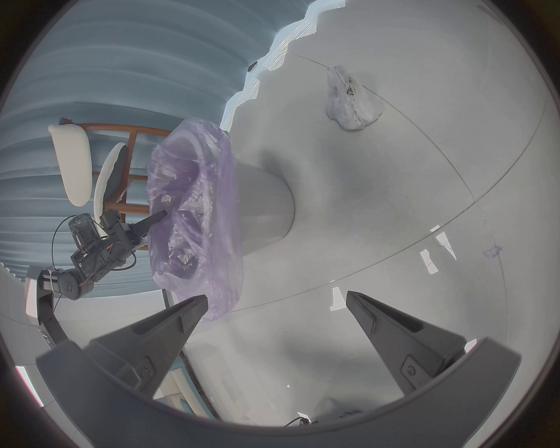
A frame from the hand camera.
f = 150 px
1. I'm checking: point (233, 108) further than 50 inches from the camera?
nope
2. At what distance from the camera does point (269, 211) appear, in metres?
Maybe 0.278 metres.
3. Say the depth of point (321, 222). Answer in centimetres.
Roughly 30.1 centimetres from the viewpoint.
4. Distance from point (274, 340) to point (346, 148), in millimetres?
It comes to 543 millimetres.
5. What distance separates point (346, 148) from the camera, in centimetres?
About 25.9 centimetres from the camera.
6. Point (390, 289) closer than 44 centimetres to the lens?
yep
